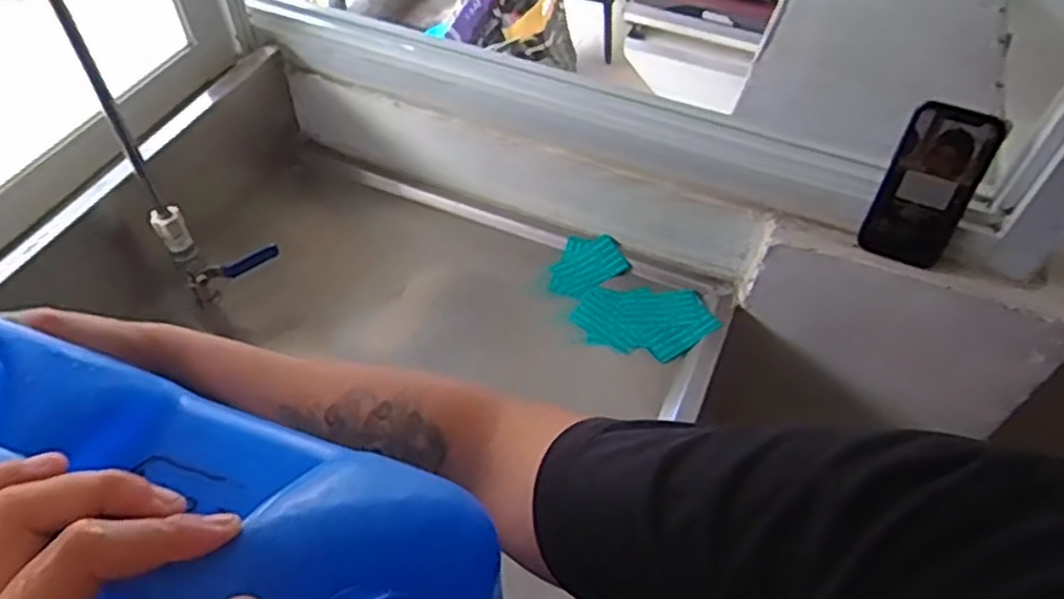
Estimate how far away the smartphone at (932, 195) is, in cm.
68.2
